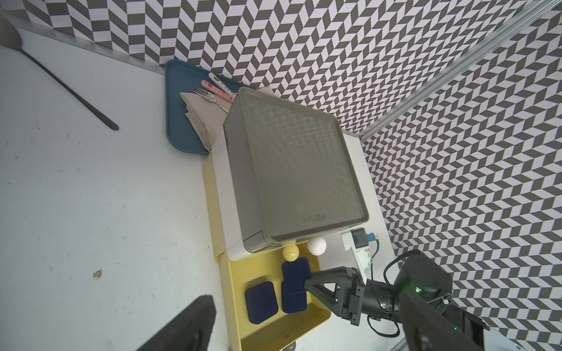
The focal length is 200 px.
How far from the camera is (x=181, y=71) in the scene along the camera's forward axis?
1.464 feet

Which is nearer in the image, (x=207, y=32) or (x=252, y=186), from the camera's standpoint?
(x=252, y=186)

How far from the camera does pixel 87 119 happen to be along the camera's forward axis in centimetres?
32.6

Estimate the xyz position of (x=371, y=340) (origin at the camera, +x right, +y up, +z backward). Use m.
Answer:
(0.202, -0.393, -0.544)

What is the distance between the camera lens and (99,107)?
1.119 ft

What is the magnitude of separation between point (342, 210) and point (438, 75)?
2.322 ft

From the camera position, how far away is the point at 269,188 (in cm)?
25.0

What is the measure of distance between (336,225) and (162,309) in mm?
298

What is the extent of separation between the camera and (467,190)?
0.652 meters

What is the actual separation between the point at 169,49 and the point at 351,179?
1.495ft

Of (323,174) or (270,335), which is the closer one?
(323,174)

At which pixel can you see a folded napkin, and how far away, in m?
(200,118), 0.418 m

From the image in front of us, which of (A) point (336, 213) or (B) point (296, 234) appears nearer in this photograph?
(B) point (296, 234)

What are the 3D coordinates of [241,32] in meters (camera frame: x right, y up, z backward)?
(-0.120, 0.314, -0.422)

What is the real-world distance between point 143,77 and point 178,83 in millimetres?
61

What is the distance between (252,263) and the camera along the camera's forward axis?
414mm

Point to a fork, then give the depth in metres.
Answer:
(206, 94), 0.456 metres

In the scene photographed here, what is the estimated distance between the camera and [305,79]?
58.0 centimetres

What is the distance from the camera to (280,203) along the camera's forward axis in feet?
0.828
